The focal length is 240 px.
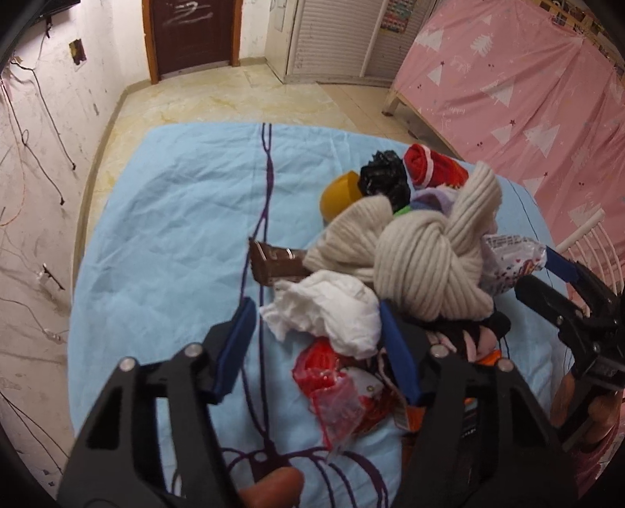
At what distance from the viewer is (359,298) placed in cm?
10.5

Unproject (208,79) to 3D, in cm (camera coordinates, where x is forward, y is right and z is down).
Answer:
(160.1, -96.0, -148.7)

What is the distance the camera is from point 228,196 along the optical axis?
17.1cm

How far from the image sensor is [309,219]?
0.176m

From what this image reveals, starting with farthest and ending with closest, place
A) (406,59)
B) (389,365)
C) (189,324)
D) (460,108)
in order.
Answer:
1. (406,59)
2. (460,108)
3. (189,324)
4. (389,365)

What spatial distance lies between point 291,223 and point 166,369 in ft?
0.418

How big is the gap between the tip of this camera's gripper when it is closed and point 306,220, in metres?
0.070

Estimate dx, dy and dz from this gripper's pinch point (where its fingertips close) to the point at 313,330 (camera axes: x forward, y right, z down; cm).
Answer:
(-1.5, -0.1, 0.7)

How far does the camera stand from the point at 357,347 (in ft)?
0.321

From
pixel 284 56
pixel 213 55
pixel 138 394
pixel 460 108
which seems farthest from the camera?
pixel 213 55

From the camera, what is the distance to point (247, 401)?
10.9cm

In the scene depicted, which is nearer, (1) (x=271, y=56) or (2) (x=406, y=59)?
(2) (x=406, y=59)

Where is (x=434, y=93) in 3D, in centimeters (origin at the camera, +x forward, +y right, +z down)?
(120.9, 77.8, -100.5)

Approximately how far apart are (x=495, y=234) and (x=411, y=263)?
100 millimetres

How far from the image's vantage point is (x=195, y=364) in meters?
0.066

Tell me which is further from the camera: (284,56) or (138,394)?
(284,56)

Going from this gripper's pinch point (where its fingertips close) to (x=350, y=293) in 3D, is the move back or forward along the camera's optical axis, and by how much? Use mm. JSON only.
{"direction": "back", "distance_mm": 24}

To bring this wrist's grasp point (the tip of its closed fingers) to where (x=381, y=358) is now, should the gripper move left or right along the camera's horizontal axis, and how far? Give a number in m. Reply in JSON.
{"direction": "right", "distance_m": 0.031}

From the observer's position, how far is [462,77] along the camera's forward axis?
991mm

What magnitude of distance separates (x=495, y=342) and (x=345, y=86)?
2318 millimetres

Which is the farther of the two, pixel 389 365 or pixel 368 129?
pixel 368 129

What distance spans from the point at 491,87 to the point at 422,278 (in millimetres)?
1547

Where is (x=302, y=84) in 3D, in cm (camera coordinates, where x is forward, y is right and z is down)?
(172.7, -12.1, -138.9)

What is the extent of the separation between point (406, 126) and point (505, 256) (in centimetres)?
192.1

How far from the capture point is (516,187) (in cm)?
28.5

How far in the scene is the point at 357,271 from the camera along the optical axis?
0.124m

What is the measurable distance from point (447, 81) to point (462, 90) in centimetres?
12.6
